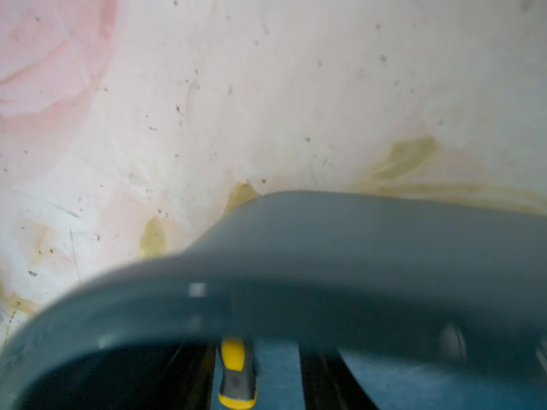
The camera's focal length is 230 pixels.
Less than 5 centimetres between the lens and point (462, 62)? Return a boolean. False
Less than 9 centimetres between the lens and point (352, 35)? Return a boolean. True
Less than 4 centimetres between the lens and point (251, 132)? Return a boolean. False
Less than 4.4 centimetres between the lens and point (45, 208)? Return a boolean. False
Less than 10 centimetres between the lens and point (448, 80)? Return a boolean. True
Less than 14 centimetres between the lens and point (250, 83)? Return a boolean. True
